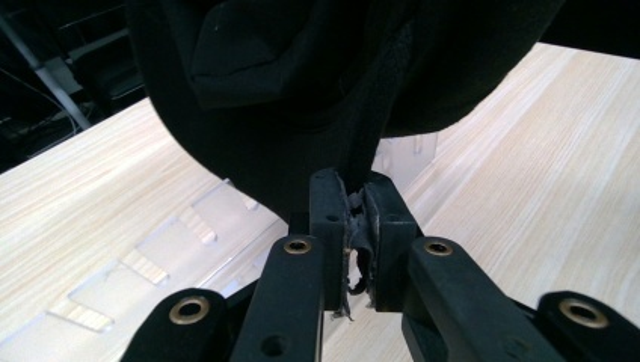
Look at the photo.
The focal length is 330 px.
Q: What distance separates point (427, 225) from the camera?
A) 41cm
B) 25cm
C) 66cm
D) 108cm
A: B) 25cm
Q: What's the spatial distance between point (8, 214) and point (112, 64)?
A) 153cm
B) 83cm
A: B) 83cm
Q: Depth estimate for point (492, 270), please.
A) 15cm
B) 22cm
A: B) 22cm
